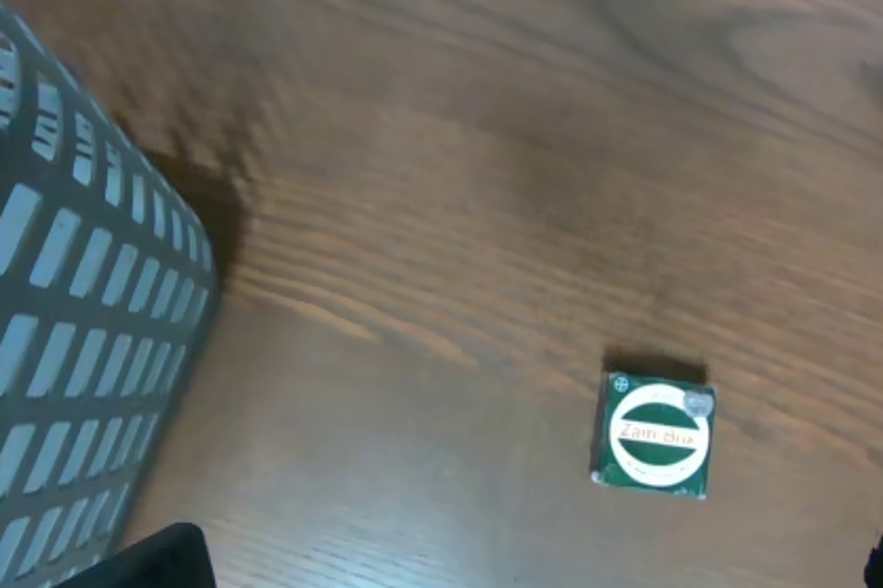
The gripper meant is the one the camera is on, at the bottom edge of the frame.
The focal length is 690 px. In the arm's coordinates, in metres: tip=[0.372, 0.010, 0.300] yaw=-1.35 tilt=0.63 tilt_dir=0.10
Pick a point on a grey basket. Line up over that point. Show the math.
Grey basket: pixel (34, 270)
Spot straight below the gripper: (484, 468)
Offset right in the picture ≈ -0.142 m
Offset up in the picture ≈ 0.067 m
Picture right, in the arm's axes = (cos(yaw), sin(yaw)) = (cos(-1.35), sin(-1.35)) = (0.219, -0.976)
Picture up, in the arm's axes = (-sin(yaw), cos(yaw)) = (0.976, 0.219)
Move = offset right × picture right + offset up × picture up = -0.142 × (0.219, -0.976) + 0.067 × (0.976, 0.219) = (0.034, 0.153) m
Target = tip + move = (0.372, 0.010) + (0.034, 0.153) = (0.406, 0.163) m
Distance to move = √(0.034² + 0.153²) = 0.157 m
Lined up before moving (within 0.02 m)? 0.157 ≥ 0.02, so no
